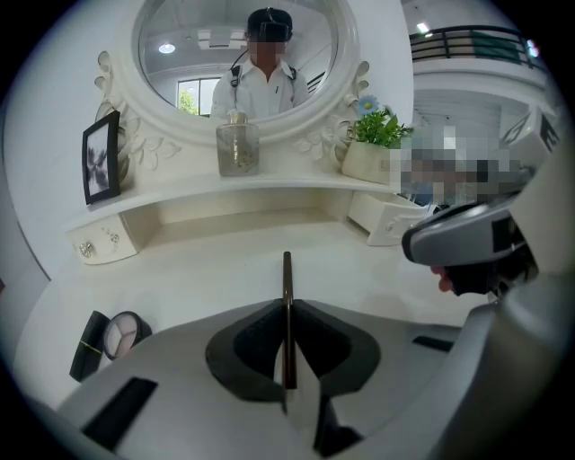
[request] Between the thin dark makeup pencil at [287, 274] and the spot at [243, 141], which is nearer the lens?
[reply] thin dark makeup pencil at [287, 274]
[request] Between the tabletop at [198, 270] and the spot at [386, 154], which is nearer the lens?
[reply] tabletop at [198, 270]
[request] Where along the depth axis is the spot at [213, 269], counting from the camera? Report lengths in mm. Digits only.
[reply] 157
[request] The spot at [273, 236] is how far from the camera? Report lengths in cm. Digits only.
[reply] 22.5
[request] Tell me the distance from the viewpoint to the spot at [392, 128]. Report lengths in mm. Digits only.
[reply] 167
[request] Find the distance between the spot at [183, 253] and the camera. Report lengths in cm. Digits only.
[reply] 17.5
